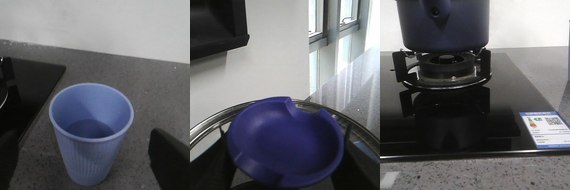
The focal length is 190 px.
> Looking from the camera, how much further away is the surface at (56,18) than the surface at (19,179) in mm?
It's 236 millimeters farther away.
> Camera-to-surface at (94,93) range in mm?
Roughly 235 millimeters from the viewpoint.
> Which of the two, the surface at (79,62) or the pale-blue ribbed cup located at (90,134), is further from the camera?
The surface at (79,62), I'd say.
> What distance separates the surface at (79,62) from the pale-blue ribbed cup located at (90,134) in mm?
Straight line: 253 millimeters.
> If I'm looking through this camera, how far away is the surface at (165,103) in mm?
Looks like 366 millimeters.
> What's the range from the camera to the surface at (86,175) in mm?
I'd say 208 millimeters.
